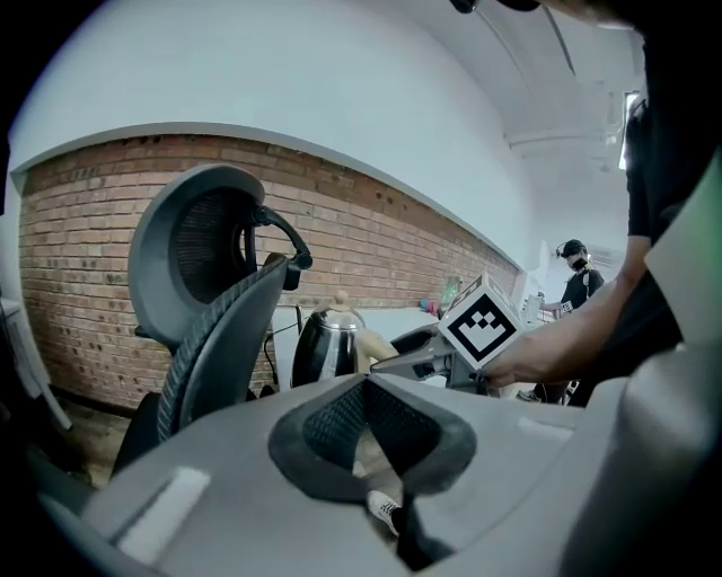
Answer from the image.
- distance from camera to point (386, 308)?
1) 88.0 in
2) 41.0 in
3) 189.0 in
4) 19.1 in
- 2)
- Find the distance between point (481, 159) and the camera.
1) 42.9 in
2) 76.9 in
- 1)
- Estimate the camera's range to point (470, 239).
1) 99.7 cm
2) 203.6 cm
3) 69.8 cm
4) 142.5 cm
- 4)
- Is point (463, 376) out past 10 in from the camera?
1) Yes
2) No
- 2)
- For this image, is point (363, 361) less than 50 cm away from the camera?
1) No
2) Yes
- 2)
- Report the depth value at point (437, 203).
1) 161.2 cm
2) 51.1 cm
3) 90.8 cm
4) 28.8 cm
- 3)
